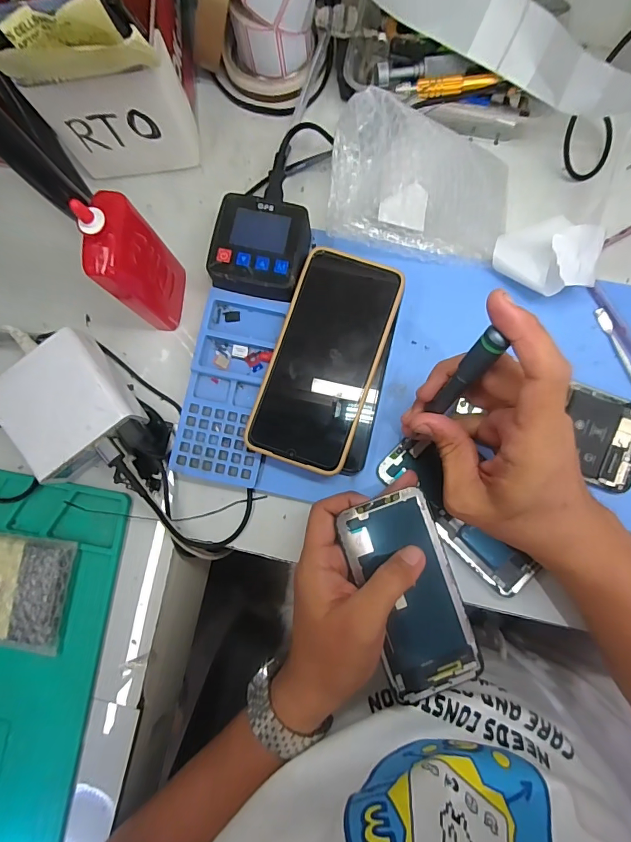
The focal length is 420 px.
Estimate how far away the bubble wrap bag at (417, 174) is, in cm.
32.3
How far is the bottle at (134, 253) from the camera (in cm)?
30.5
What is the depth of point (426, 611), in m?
0.29
